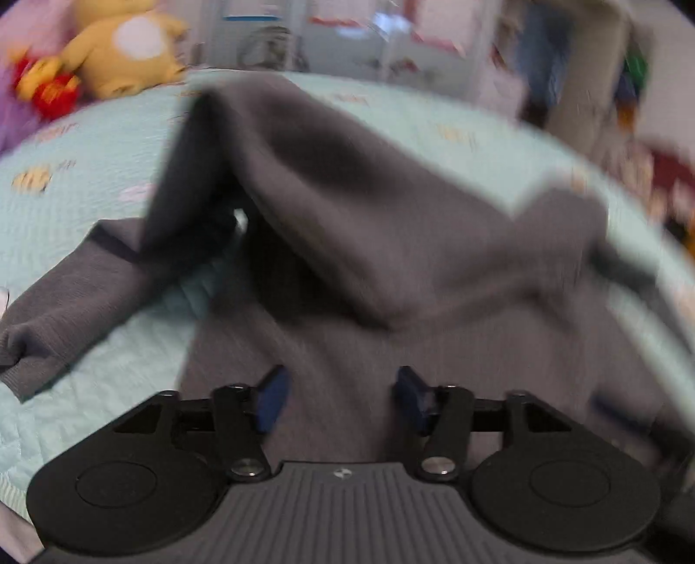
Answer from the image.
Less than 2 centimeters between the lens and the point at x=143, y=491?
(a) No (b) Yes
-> a
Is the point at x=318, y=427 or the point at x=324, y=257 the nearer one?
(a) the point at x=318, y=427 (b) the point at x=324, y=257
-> a
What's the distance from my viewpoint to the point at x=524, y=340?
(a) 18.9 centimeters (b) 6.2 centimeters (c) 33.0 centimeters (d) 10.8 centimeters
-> a
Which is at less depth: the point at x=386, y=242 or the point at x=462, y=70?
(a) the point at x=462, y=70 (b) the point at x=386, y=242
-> b
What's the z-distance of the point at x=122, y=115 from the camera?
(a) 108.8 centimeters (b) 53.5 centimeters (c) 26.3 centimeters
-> b
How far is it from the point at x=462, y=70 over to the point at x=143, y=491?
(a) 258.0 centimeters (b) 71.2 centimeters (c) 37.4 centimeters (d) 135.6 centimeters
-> a
